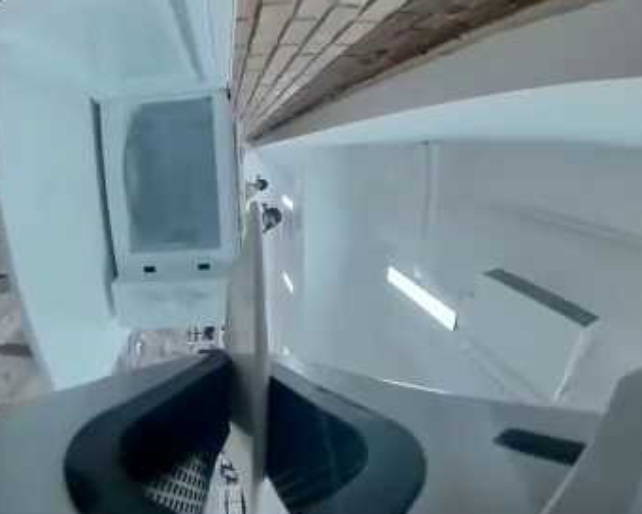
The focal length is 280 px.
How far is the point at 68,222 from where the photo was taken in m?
0.302

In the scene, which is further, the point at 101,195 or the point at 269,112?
the point at 269,112

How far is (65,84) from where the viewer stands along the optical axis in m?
0.232

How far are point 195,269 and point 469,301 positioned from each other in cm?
247.8

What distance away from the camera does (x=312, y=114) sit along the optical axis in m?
1.285

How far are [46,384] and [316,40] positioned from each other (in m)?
0.755

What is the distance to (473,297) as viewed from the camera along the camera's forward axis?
7.869 feet

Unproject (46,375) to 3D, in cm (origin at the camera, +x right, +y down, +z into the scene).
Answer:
(-31.2, 16.1, 23.4)

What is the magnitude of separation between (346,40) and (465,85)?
258 mm

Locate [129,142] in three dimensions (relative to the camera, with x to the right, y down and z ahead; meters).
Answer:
(-0.322, -0.194, 0.387)

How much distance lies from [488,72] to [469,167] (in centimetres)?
213.7

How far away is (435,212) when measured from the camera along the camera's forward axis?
8.916 feet

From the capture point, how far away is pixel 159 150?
410 mm

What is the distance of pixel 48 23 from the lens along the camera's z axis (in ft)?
0.345

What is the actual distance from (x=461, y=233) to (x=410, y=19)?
2.297 metres

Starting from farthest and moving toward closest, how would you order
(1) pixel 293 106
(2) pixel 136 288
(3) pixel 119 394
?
1. (1) pixel 293 106
2. (2) pixel 136 288
3. (3) pixel 119 394

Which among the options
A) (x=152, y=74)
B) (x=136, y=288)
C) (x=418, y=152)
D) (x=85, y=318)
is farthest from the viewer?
(x=418, y=152)

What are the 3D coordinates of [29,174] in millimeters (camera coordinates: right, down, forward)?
(-329, -86, 207)

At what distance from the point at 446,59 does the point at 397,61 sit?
0.651 feet

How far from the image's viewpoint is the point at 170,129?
40.5 cm

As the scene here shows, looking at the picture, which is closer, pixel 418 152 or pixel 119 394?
pixel 119 394

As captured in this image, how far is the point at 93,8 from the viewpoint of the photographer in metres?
0.112
